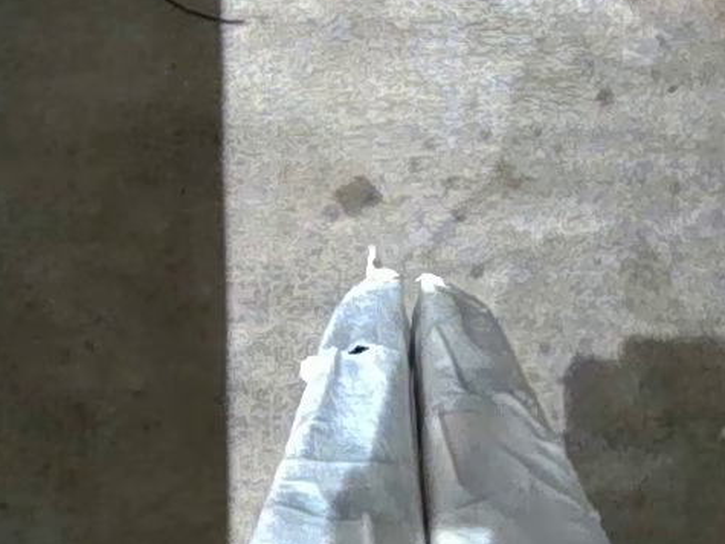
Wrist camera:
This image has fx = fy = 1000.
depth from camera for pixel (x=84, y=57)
Roughly 51.9 centimeters
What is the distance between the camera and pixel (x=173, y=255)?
Roughly 52.6 centimeters
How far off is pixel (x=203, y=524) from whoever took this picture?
Roughly 53.2 centimeters
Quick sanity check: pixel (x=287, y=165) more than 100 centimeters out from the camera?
No
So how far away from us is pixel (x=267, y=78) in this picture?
Roughly 52.5 centimeters
